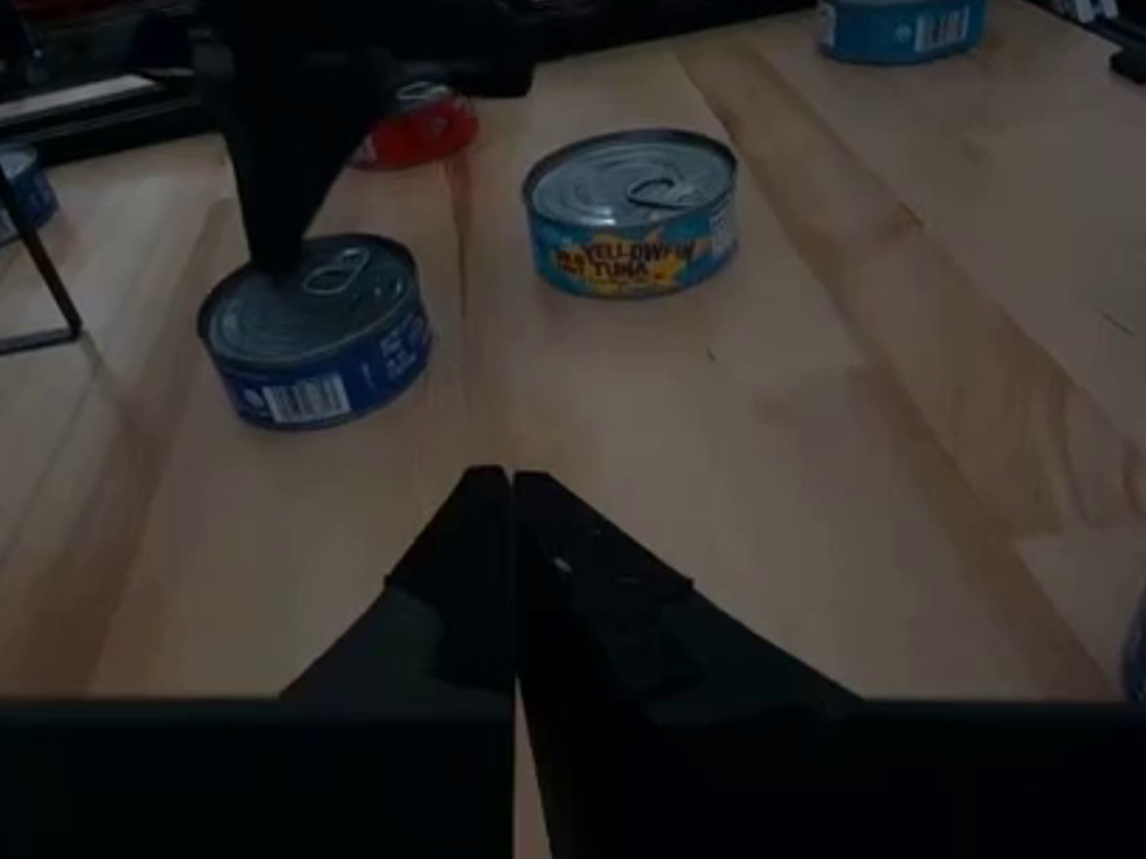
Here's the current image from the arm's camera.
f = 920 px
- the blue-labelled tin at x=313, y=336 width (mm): 74
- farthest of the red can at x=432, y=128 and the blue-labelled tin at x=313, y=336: red can
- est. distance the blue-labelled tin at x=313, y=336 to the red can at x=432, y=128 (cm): 20.6
